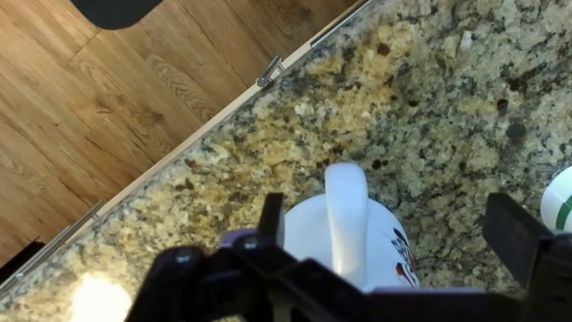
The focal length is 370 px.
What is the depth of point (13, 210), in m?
1.22
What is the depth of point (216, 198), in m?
0.26
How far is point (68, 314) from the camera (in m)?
0.30
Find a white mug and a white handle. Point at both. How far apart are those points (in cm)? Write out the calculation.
White mug: at (343, 231), depth ≈ 16.4 cm
White handle: at (345, 182), depth ≈ 17.3 cm
Difference across the image ≈ 2.1 cm
Depth difference = 17.3 - 16.4 = 0.9 cm
Straight-line distance = √(difference across the image² + depth difference²) = √(2.1² + 0.9²) = 2.3 cm
